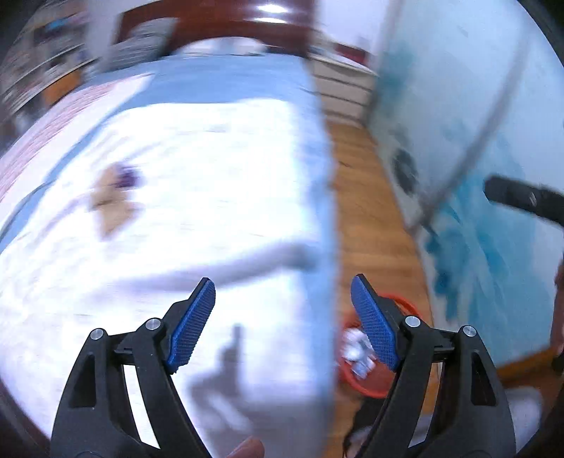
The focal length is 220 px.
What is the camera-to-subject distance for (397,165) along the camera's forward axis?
3.666ft

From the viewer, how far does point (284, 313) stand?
18.0cm

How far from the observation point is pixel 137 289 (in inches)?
6.50

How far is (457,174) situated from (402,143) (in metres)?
0.504

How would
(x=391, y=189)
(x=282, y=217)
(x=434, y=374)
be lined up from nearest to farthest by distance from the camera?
(x=282, y=217)
(x=434, y=374)
(x=391, y=189)

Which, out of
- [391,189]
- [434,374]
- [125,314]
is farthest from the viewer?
[391,189]

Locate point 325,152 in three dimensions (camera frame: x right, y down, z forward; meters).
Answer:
(0.094, -0.159, 0.444)

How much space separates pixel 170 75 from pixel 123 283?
3.348 feet

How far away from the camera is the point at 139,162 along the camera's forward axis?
32.9cm

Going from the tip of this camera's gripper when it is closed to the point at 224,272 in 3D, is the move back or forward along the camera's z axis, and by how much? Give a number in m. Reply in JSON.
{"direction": "forward", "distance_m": 0.068}

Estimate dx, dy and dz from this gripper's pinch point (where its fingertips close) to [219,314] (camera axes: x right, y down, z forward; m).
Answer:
(-0.054, 0.041, 0.038)

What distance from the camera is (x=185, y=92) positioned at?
0.576m

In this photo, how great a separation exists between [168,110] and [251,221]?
473 mm

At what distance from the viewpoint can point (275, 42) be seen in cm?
118.9

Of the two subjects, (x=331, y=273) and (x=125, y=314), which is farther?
(x=331, y=273)

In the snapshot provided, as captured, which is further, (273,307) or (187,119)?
(187,119)

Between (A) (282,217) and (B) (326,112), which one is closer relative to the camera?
(A) (282,217)

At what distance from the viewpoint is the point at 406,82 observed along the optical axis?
0.964 meters

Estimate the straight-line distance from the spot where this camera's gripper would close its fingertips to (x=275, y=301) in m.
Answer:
0.065

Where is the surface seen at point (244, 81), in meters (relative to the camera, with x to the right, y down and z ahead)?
(-0.139, -0.527, 0.657)

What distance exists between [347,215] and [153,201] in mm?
861

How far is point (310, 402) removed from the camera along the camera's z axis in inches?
5.60

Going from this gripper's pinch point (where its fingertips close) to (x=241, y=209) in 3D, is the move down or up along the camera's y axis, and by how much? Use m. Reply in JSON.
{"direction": "up", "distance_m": 0.056}

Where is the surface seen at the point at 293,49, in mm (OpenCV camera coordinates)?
(82, -1332, 1230)

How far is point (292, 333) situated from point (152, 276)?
5.47 inches

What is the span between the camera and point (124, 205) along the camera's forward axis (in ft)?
0.872

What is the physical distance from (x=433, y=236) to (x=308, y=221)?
0.838 meters
